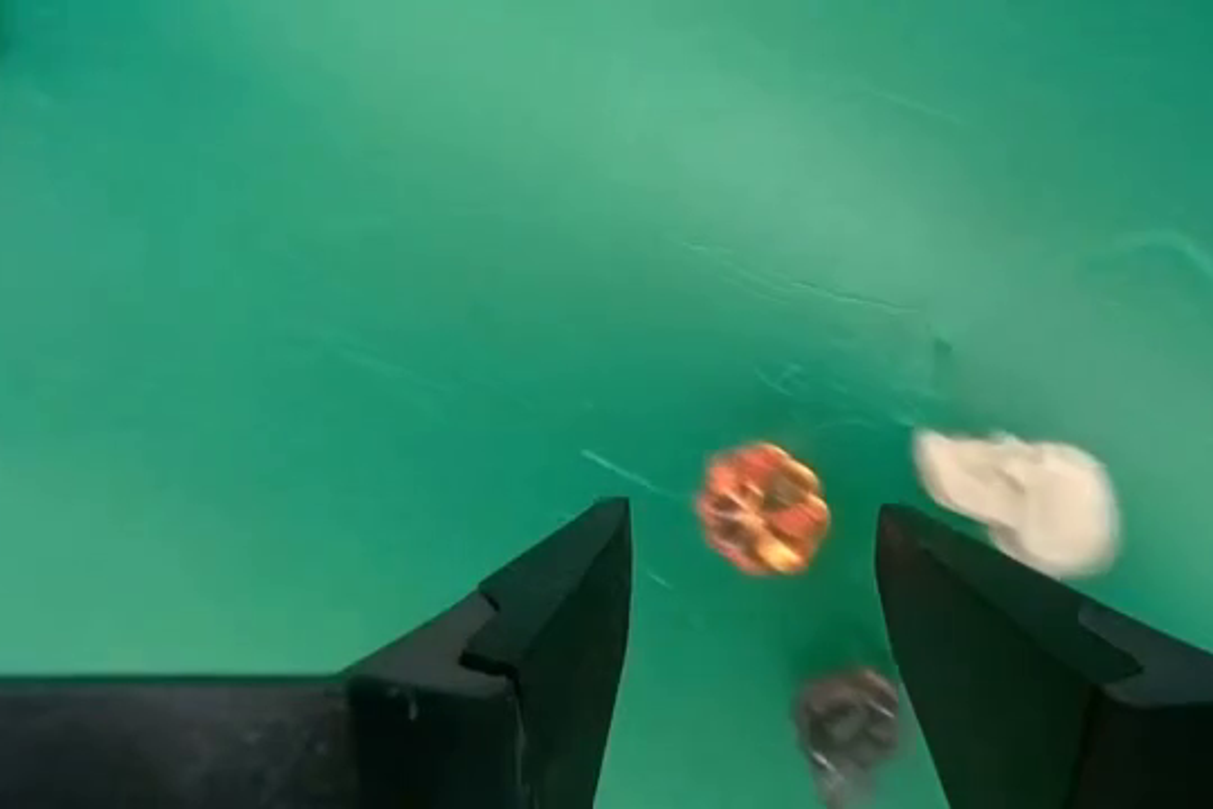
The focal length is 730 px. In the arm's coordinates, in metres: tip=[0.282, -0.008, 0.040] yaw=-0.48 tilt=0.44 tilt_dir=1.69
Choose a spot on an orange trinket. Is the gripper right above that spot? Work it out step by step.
Orange trinket: pixel (760, 508)
Spot straight below the gripper: (788, 504)
Gap right in the picture: about -0.005 m
Gap up in the picture: about -0.001 m
Picture right, in the arm's axes = (cos(yaw), sin(yaw)) = (cos(-0.48), sin(-0.48)) = (0.887, -0.462)
Picture up, in the arm's axes = (-sin(yaw), cos(yaw)) = (0.462, 0.887)
Move = gap right * picture right + gap up * picture up = -0.005 * (0.887, -0.462) + (-0.001) * (0.462, 0.887) = (-0.005, 0.001) m
Goal = tip + move = (0.282, -0.008) + (-0.005, 0.001) = (0.277, -0.007) m
Length of the move = sqrt((-0.005)^2 + 0.001^2) = 0.005 m
Lined up (within 0.02 m)? 0.005 < 0.02, so yes
